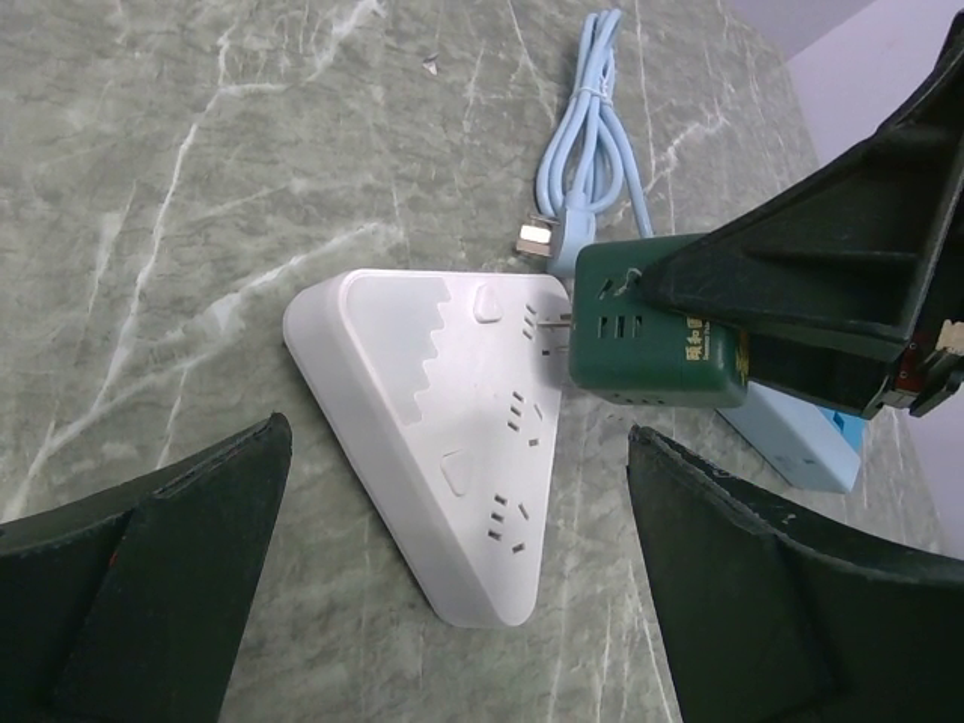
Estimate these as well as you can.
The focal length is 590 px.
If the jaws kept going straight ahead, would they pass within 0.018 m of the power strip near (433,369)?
No
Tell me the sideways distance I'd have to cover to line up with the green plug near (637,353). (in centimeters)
I'd say 6.0 cm to the right.
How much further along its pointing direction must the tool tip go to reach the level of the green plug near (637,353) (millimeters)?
About 52 mm along the axis.
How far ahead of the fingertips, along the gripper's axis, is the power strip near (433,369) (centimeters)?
Something like 4.3 cm.
